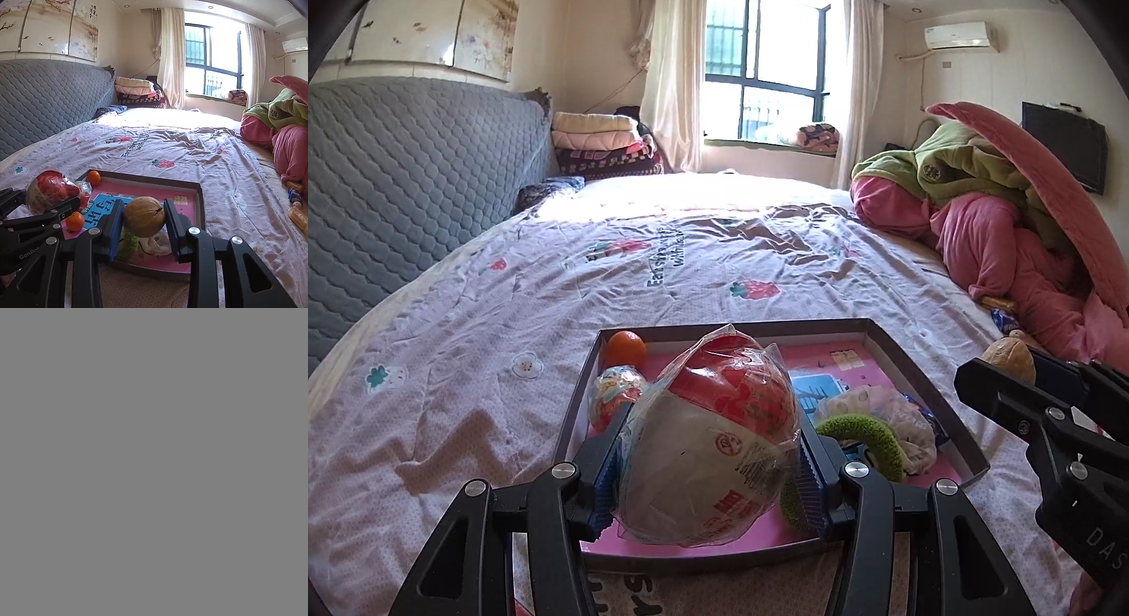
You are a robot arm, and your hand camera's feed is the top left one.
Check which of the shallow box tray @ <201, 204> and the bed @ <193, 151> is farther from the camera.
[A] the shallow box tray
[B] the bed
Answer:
B
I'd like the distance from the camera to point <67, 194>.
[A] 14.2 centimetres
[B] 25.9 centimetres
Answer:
A
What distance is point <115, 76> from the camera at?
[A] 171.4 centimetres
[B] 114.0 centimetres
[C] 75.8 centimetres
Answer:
A
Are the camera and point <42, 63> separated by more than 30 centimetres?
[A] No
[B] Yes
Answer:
B
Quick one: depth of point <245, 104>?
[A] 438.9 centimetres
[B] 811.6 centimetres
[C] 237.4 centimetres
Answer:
C
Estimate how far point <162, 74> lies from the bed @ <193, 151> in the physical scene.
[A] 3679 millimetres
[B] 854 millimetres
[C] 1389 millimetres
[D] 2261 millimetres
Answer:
D
